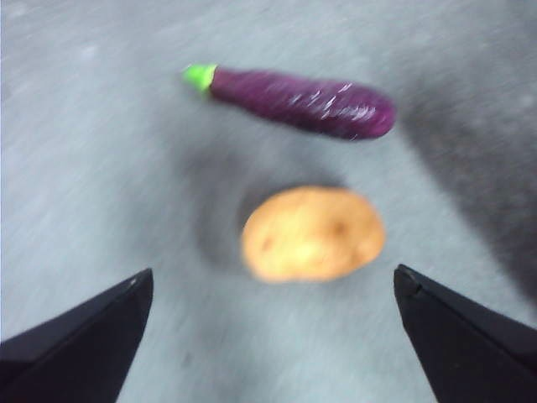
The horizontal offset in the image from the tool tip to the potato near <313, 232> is 2.4 cm to the right.
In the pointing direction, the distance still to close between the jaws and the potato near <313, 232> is 10.1 cm.
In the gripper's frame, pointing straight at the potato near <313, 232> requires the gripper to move down.
